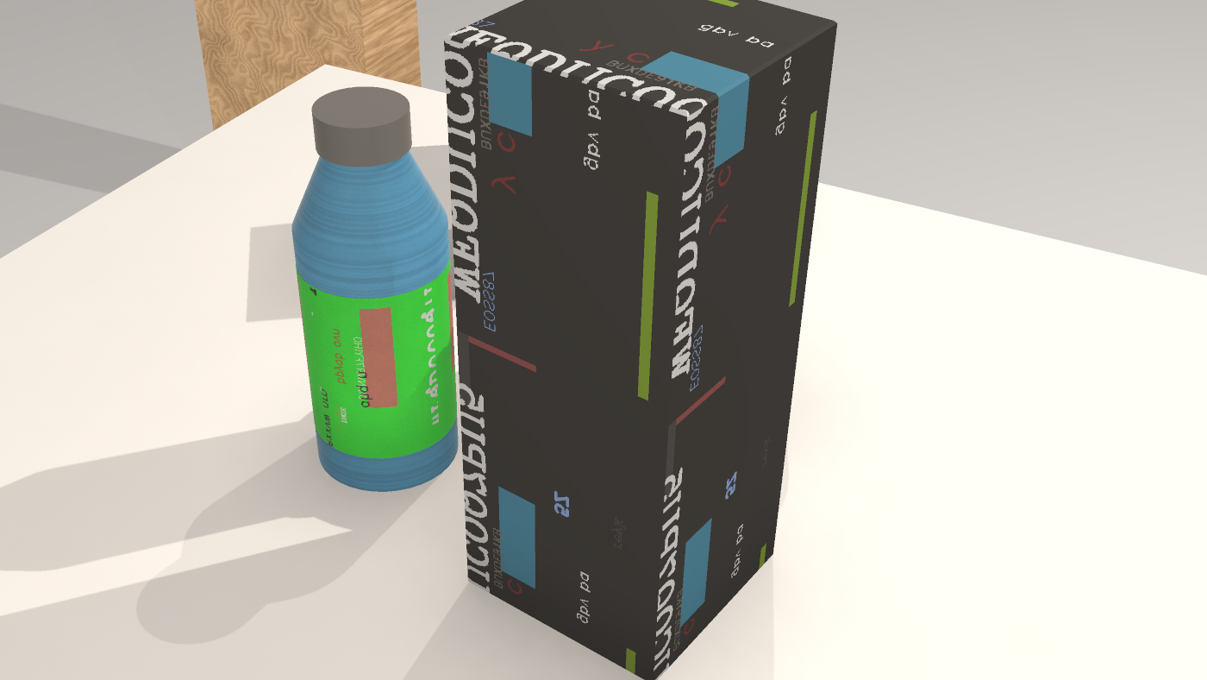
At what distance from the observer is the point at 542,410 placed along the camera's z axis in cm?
39.4

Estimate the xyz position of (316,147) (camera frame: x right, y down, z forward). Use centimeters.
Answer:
(-8.9, -6.0, 43.7)

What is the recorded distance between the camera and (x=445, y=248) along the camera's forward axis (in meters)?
0.46

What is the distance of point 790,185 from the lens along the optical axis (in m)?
0.38

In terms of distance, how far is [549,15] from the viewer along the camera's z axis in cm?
36.2

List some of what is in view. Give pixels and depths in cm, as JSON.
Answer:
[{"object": "box", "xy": [630, 302], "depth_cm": 35.4}]

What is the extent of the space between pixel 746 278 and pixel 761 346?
0.104ft

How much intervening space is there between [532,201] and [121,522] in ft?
0.69

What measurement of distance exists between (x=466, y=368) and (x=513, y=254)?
0.05 meters

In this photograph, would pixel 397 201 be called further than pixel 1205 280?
No

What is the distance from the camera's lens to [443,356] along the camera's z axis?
1.564 feet

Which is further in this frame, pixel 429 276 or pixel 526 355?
pixel 429 276

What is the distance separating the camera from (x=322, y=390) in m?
0.48

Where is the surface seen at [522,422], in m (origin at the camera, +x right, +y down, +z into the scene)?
(-0.023, 0.023, 0.401)

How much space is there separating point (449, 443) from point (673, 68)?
0.20 m

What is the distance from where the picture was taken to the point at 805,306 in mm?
595

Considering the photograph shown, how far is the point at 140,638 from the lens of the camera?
1.421 feet
